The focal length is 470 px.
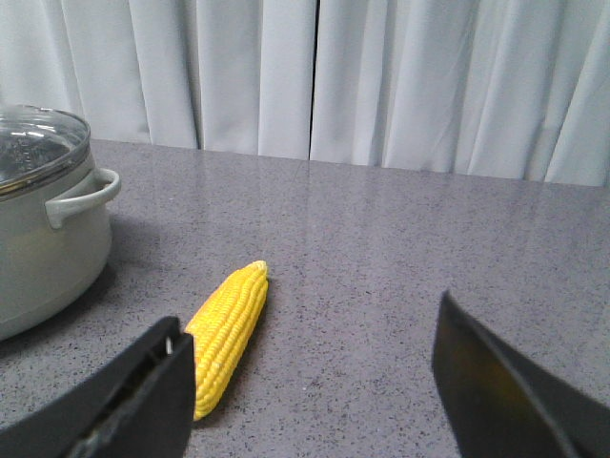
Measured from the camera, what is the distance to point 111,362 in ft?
0.30

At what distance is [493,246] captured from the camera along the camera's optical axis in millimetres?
579

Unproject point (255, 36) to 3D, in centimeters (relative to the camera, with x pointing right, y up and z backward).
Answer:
(-7.2, 28.4, -74.1)

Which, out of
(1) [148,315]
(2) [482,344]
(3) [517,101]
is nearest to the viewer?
(2) [482,344]

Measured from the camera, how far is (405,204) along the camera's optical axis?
673 mm

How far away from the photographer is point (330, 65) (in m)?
0.72

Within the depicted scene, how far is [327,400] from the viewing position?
0.36m

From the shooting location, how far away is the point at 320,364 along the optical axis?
0.40 meters

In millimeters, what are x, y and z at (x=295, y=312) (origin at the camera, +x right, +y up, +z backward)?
(-6, -91, -453)

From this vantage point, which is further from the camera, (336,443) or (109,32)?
(109,32)

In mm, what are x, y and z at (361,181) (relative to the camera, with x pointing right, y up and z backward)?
(94, 57, -738)

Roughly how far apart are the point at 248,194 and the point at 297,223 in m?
0.11

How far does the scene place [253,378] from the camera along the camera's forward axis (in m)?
0.38

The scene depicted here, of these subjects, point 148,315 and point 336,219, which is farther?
point 336,219

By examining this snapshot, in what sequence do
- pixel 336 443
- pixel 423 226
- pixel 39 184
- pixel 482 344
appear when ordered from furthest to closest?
pixel 423 226 > pixel 39 184 > pixel 336 443 > pixel 482 344

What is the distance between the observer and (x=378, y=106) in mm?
747

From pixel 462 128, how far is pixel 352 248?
32.5cm

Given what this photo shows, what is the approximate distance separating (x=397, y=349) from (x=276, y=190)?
34.3 centimetres

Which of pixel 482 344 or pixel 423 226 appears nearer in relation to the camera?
pixel 482 344

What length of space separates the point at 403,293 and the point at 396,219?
16.4cm

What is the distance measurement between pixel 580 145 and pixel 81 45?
80.5 cm

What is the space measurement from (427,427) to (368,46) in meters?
0.55

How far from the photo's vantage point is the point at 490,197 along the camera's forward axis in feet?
2.32

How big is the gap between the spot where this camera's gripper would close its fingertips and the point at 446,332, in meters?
0.03

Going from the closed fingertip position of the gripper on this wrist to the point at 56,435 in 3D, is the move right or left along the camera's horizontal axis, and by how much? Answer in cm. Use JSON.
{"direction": "left", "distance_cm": 3.8}

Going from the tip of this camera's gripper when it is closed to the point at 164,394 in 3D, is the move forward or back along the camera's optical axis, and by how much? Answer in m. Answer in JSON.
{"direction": "back", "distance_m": 0.020}

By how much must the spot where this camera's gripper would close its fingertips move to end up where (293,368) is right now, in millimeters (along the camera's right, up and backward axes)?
(-10, -93, -274)
